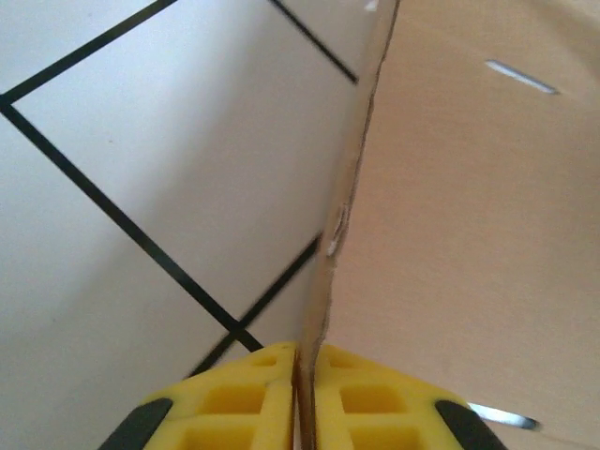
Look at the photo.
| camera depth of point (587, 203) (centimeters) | 16.2 |
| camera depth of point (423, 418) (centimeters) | 5.9 |
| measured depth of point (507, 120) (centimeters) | 16.0 |
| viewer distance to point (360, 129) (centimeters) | 14.1 |
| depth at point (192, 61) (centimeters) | 13.0 |
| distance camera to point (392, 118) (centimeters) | 14.4 |
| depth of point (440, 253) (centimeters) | 13.7 |
